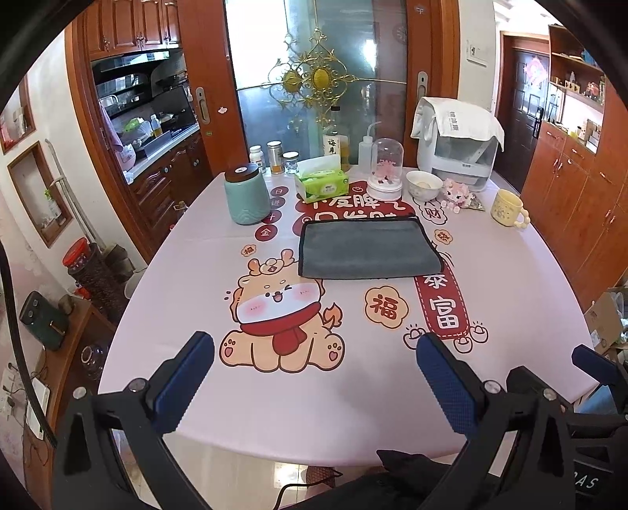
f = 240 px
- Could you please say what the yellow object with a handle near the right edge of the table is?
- It is a mug.
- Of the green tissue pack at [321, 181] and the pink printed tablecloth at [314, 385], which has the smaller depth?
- the pink printed tablecloth
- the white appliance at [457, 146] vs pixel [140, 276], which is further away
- pixel [140, 276]
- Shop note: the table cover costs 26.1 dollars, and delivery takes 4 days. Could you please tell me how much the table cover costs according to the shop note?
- The table cover costs 26.1 dollars.
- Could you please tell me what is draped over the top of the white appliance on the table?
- A white cloth is draped over the top of the appliance.
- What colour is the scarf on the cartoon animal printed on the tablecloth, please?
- The cartoon animal's scarf is red.
